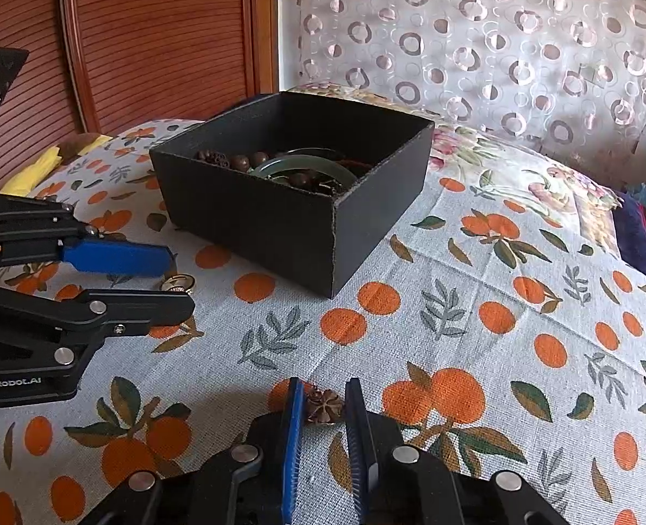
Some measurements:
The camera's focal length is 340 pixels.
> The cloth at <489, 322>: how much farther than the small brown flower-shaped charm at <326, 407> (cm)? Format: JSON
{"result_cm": 3.4}
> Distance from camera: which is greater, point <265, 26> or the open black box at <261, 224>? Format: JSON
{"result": "point <265, 26>"}
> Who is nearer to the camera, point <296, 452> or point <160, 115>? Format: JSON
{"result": "point <296, 452>"}
